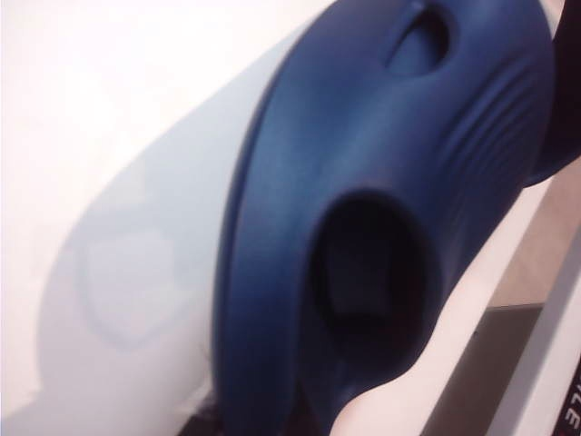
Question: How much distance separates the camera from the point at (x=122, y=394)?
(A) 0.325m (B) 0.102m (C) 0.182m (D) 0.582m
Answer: C

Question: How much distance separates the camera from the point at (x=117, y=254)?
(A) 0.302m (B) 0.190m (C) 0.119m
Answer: B

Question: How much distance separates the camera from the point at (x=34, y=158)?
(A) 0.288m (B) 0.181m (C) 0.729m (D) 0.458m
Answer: B

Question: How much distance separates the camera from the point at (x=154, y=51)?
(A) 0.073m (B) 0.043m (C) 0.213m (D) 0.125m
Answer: C

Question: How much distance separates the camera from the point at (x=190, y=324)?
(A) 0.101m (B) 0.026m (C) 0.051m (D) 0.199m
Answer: D

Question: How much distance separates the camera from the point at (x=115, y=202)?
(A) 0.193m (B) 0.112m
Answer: A

